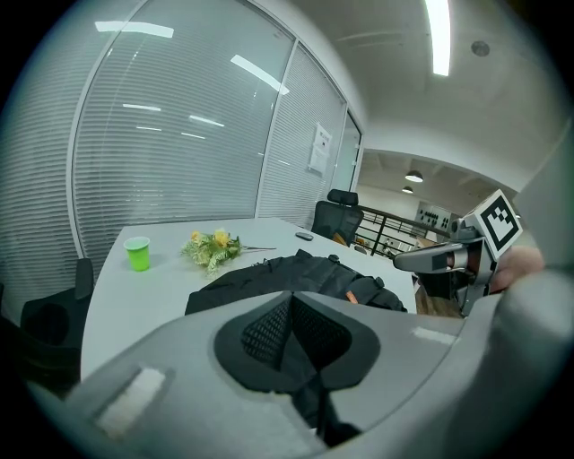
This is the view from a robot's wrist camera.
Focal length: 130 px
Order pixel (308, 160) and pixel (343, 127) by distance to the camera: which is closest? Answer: Pixel (308, 160)
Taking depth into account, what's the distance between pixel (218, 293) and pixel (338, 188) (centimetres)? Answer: About 208.8 cm
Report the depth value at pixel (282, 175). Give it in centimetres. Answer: About 105.9 cm
